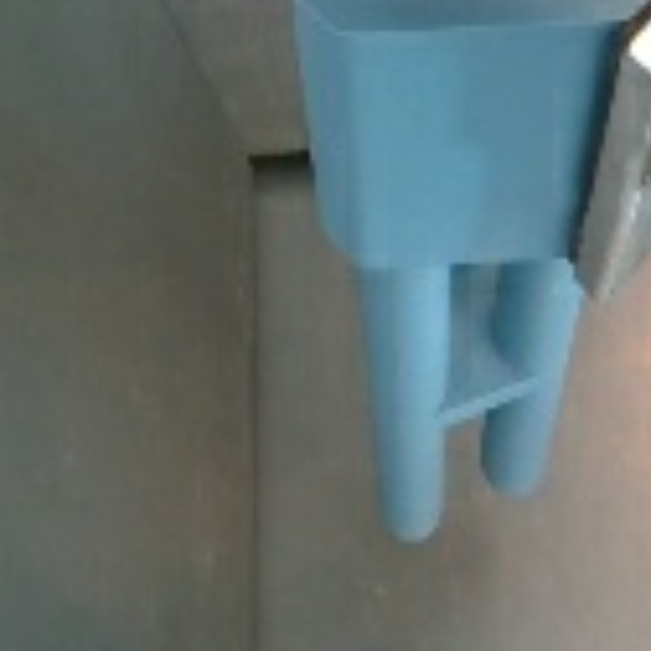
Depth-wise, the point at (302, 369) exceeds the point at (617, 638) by 51 mm.
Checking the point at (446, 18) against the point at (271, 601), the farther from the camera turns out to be the point at (271, 601).
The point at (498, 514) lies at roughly 289 mm from the camera.
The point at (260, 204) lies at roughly 353 mm from the camera.
